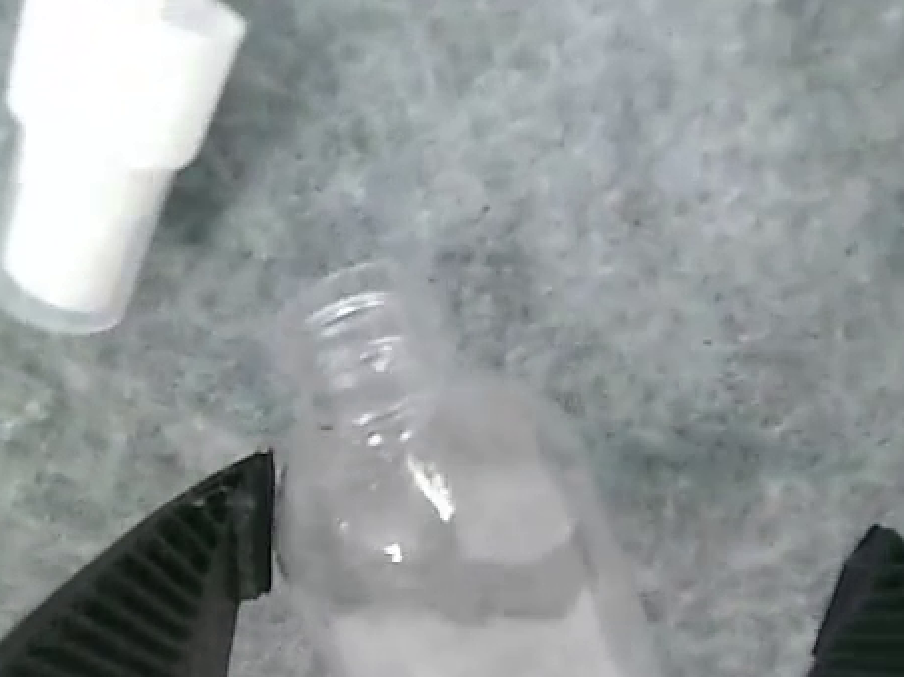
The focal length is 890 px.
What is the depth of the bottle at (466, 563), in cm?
13.9
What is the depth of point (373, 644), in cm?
13.8
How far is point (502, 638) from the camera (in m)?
0.14
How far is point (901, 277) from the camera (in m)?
0.12
